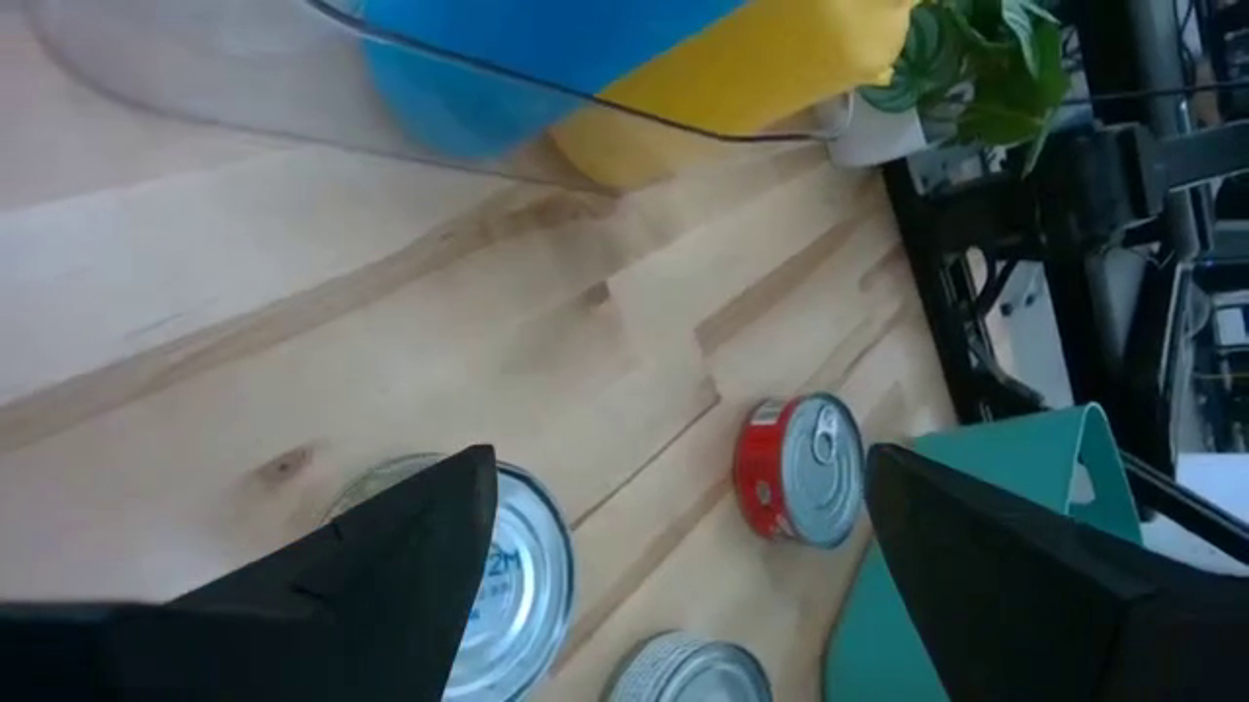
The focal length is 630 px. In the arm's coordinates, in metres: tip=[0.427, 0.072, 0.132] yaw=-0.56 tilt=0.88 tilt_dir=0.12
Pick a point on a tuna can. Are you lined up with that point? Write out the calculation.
Tuna can: pixel (801, 445)
Where the gripper would land if lowered straight down: (373, 463)
Error right in the image ~ 0.214 m
Error up in the image ~ 0.007 m
Image right, in the arm's axes = (cos(yaw), sin(yaw)) = (cos(-0.56), sin(-0.56)) = (0.847, -0.531)
Image up, in the arm's axes = (-sin(yaw), cos(yaw)) = (0.531, 0.847)
Move = error right * image right + error up * image up = 0.214 * (0.847, -0.531) + 0.007 * (0.531, 0.847) = (0.185, -0.108) m
Target = tip + move = (0.427, 0.072) + (0.185, -0.108) = (0.612, -0.036) m
Length of the move = sqrt(0.185**2 + (-0.108)**2) = 0.214 m
Lined up (within 0.02 m)? 0.214 >= 0.02, so no
